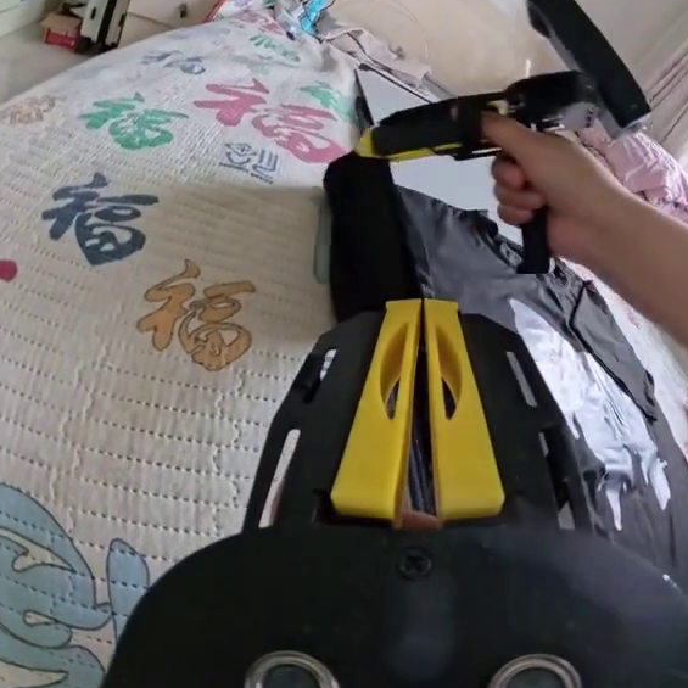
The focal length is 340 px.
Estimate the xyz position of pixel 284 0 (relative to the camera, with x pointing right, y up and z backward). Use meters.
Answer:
(-0.428, 1.691, -1.186)

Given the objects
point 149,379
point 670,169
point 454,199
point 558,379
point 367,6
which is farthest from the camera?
point 367,6

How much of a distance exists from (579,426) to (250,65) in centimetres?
95.9

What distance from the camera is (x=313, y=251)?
355mm

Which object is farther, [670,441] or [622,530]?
[670,441]

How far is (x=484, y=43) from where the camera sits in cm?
164.5

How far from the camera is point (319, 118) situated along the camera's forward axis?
609 millimetres

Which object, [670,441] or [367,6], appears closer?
[670,441]

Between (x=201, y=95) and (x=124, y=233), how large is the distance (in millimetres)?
375

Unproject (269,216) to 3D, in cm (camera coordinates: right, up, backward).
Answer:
(-8.6, 13.6, -35.9)

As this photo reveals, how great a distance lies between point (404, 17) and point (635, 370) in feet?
7.87

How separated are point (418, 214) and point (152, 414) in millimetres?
419

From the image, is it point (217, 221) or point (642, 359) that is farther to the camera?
point (642, 359)

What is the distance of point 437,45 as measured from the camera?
167.5 centimetres

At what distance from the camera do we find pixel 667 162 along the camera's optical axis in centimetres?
106.9

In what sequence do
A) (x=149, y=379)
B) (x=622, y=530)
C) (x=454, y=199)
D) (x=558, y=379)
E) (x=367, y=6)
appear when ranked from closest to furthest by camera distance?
(x=149, y=379) → (x=622, y=530) → (x=558, y=379) → (x=454, y=199) → (x=367, y=6)

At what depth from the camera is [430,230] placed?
1.500 ft

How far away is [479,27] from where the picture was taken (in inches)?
61.47

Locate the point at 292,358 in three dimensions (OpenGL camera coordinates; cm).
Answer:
(-4.1, -1.2, -27.5)

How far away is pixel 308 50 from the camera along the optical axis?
1.01 metres

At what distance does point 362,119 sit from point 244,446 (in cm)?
78.5

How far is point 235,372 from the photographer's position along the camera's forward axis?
24.8 cm
